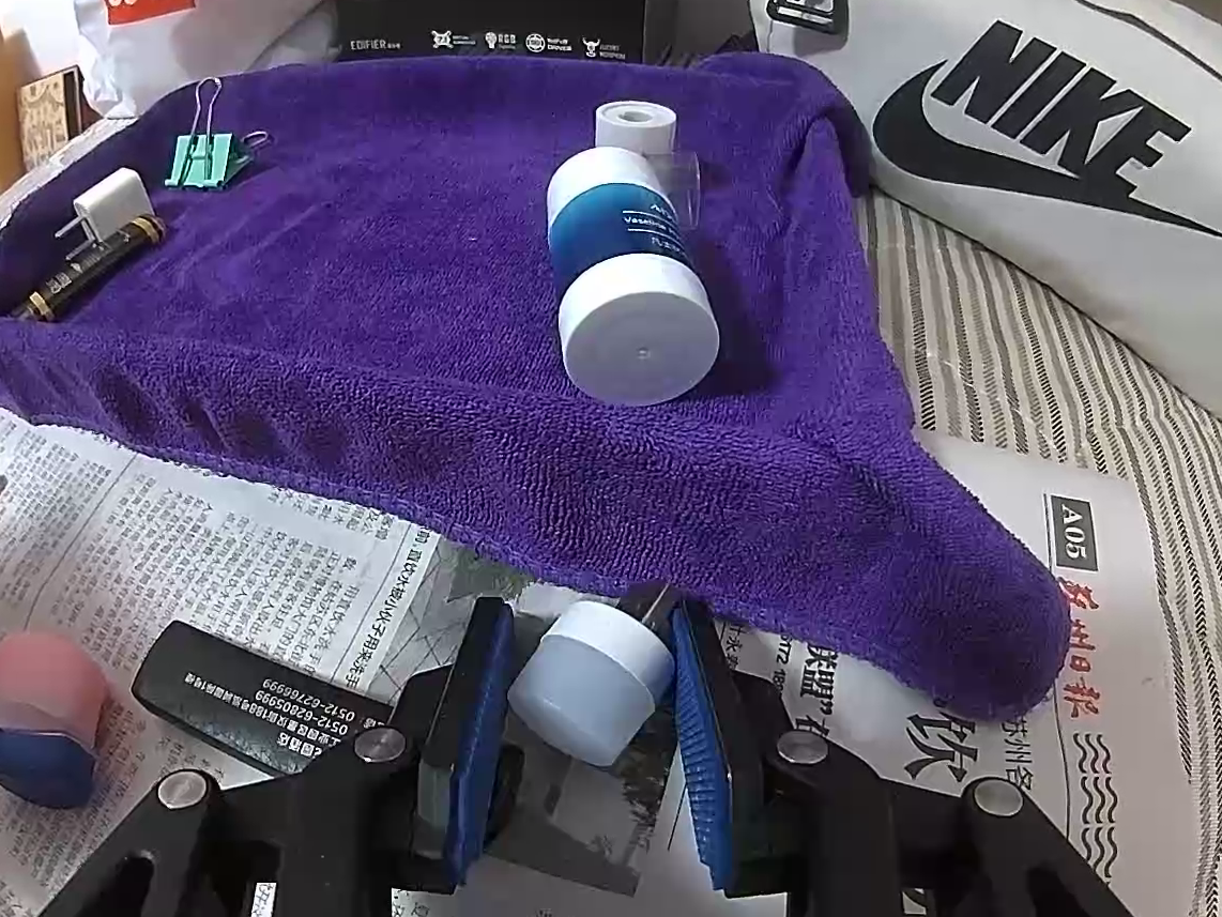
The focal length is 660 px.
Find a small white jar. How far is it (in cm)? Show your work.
Location: (595, 678)
Opposite edges: (540, 639), (645, 722)
Size in pixels = √((645 - 540)² + (722 - 639)²) = 134 px
Real size ≈ 2.3 cm
Distance = focal length × real size / size in pixels = 660 × 2.3 / 134 = 11.3 cm
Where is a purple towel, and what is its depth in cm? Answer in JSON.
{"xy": [407, 325], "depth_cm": 18.1}
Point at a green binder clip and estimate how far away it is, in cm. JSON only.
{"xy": [210, 154], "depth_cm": 24.2}
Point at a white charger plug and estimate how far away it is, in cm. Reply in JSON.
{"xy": [108, 203], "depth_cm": 20.7}
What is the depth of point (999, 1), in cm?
16.1
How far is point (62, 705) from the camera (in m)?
0.094
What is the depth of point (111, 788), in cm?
9.7
